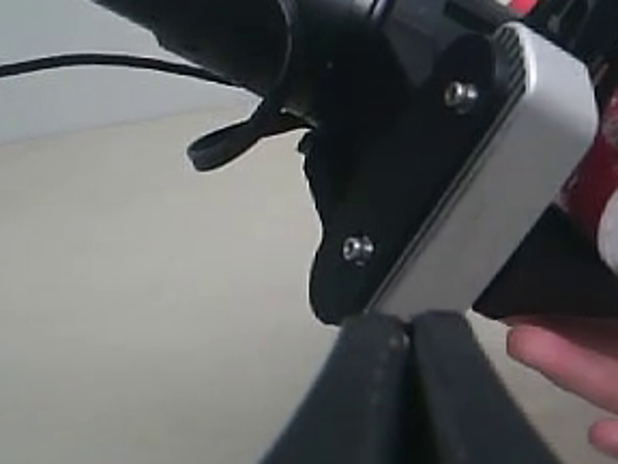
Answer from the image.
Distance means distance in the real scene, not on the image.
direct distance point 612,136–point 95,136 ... 77 cm
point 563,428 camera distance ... 44 cm
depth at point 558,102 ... 22 cm
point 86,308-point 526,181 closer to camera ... point 526,181
